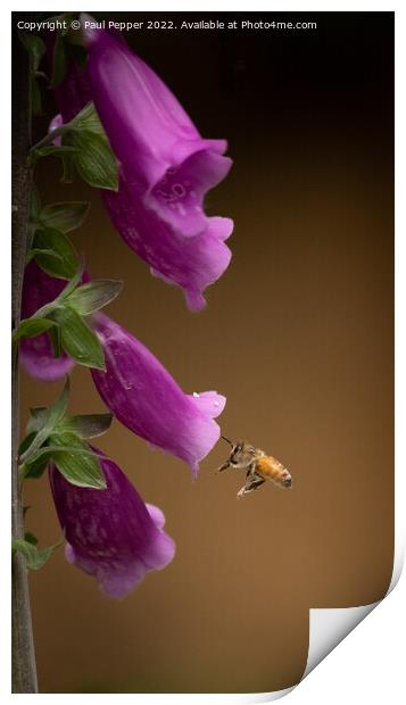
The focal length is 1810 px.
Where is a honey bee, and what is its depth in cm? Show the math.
Position in the image: (255, 466)
Opposite edges: (222, 438), (291, 486)
Span in the image = √((291 − 222)² + (486 − 438)²) = 84 px
True span ≈ 1.6 cm
Depth = focal length × true span / span in the image = 1810 × 1.6 / 84 = 34.5 cm
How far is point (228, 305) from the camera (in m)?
0.345
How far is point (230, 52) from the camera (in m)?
0.343
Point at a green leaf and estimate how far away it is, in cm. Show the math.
Position in the image: (47, 424)
Opposite edges: (24, 462), (68, 379)
Span in the image = √((68 − 24)² + (462 − 379)²) = 94 px
True span ≈ 1.8 cm
Depth = focal length × true span / span in the image = 1810 × 1.8 / 94 = 34.7 cm
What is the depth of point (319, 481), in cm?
34.6
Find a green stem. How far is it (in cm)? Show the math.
Position in the image: (21, 248)
Opposite edges: (16, 39), (21, 689)
Span in the image = √((21 − 16)² + (689 − 39)²) = 650 px
True span ≈ 12.4 cm
Depth = focal length × true span / span in the image = 1810 × 12.4 / 650 = 34.5 cm
